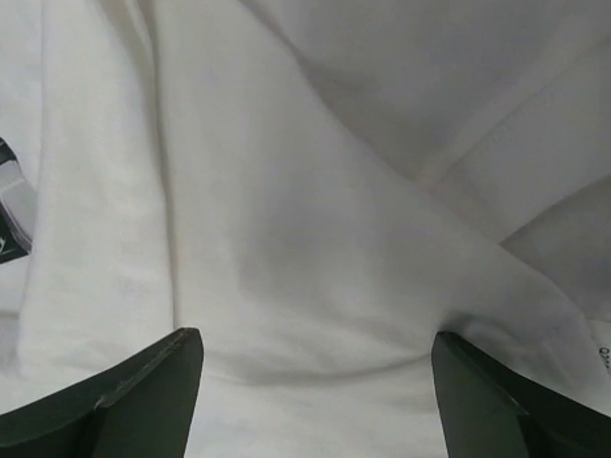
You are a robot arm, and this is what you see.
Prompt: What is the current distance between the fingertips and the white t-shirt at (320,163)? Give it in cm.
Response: Distance is 5.0 centimeters.

